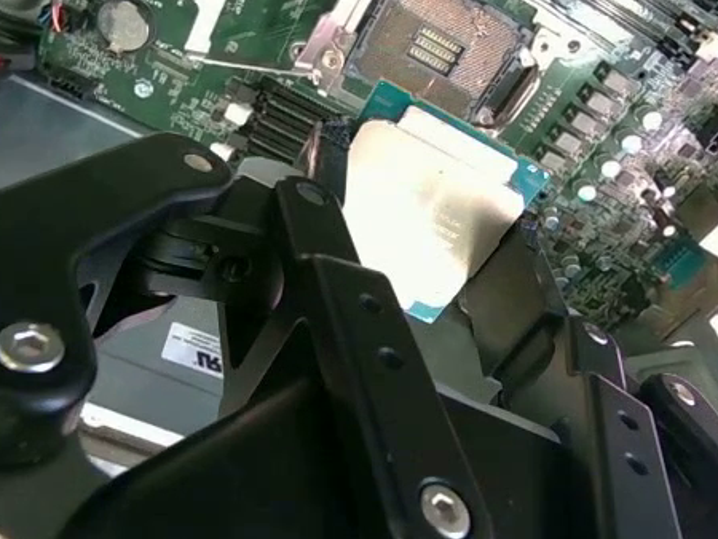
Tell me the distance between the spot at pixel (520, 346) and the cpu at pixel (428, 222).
0.037 m

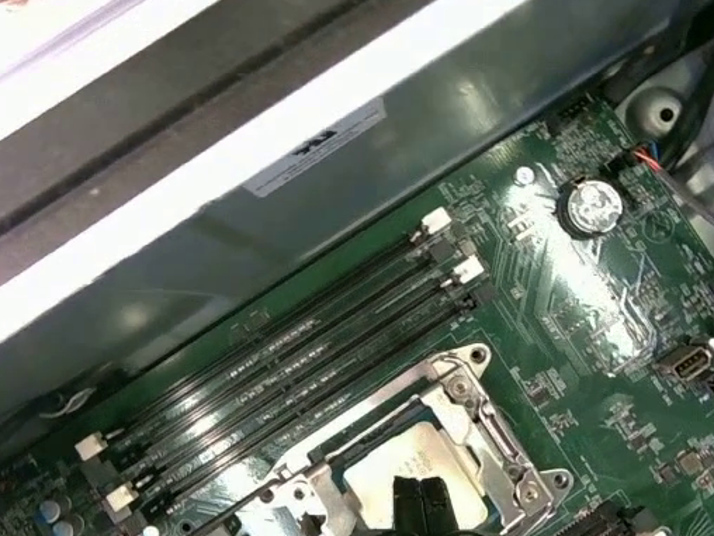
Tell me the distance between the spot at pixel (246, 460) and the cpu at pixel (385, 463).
0.052 m

